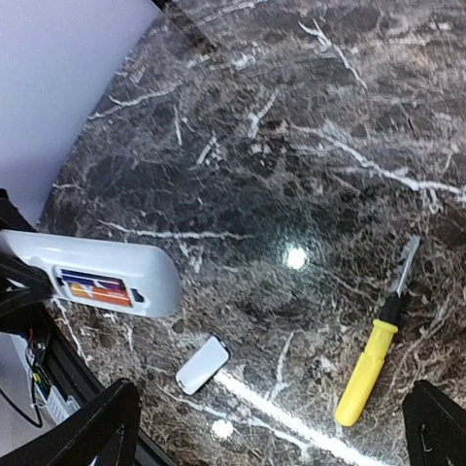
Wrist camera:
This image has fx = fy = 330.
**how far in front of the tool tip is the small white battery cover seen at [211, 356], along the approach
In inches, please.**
Approximately 5.9in.

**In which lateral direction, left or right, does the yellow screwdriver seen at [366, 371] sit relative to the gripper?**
Right.

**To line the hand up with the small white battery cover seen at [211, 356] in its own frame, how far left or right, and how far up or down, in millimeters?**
57mm to the left, 138mm down.

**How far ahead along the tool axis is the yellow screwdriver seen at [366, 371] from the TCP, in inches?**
Approximately 3.5in.

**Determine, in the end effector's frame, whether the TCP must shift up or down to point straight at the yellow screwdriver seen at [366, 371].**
Down.

